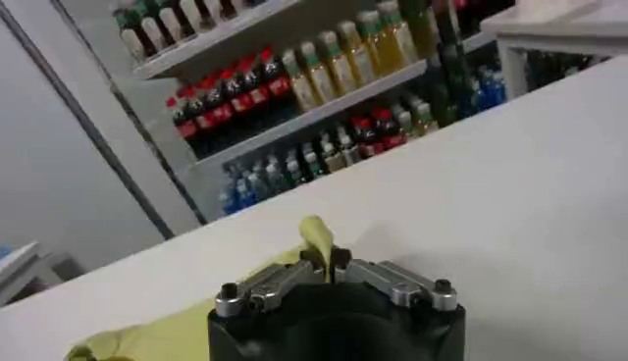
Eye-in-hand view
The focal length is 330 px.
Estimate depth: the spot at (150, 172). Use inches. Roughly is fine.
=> 71
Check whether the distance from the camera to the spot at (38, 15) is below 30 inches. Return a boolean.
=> False
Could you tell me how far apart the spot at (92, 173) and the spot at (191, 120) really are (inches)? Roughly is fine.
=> 42
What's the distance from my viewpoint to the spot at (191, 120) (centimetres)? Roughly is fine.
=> 113
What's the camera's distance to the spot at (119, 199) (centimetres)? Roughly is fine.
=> 188
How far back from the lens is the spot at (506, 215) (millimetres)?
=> 238
